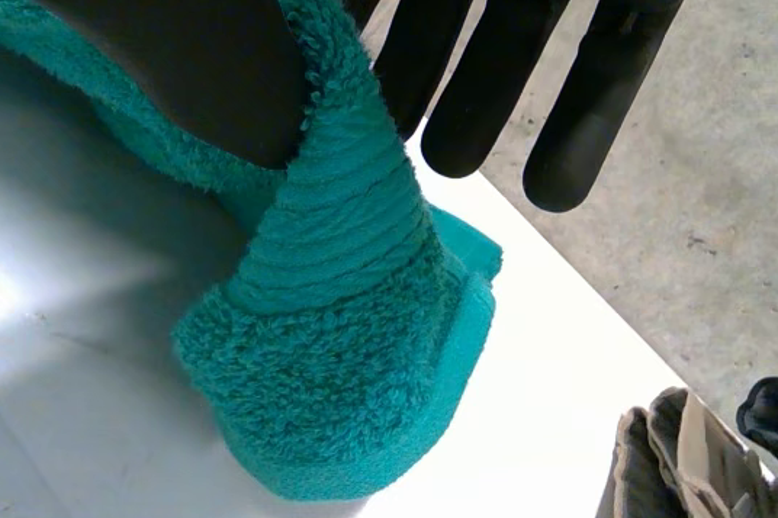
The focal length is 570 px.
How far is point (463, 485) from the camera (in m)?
0.228
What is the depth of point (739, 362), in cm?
55.9
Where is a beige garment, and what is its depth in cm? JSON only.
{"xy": [687, 486], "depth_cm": 23.7}
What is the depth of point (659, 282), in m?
0.579
